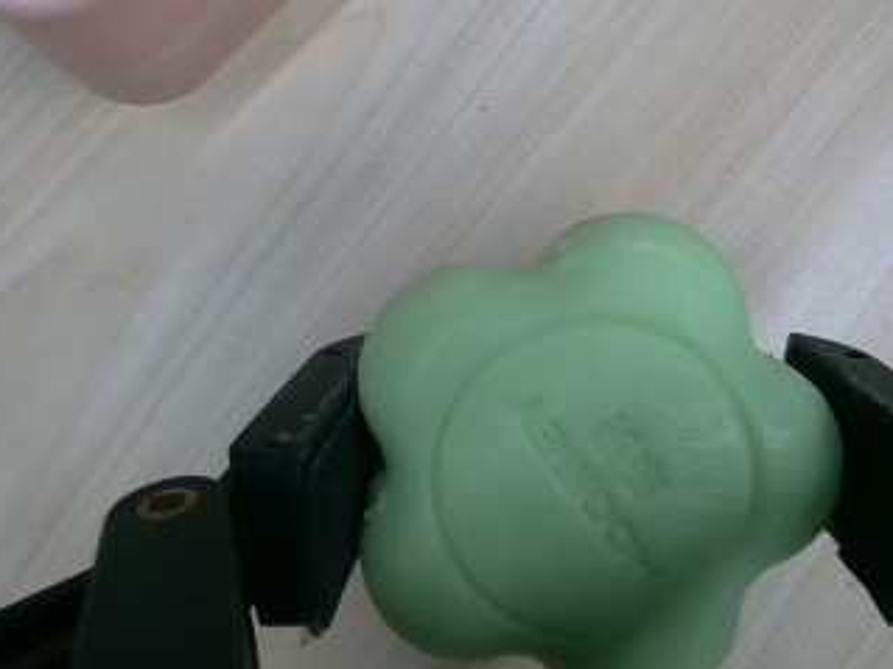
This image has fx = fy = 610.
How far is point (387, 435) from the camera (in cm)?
7.4
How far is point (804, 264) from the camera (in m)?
0.14
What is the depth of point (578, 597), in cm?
7.1
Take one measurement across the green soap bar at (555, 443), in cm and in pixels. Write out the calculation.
True size: about 5.8 cm
Opposite edges: (382, 443), (838, 443)
Size in the image = 838 - 382 = 456 px
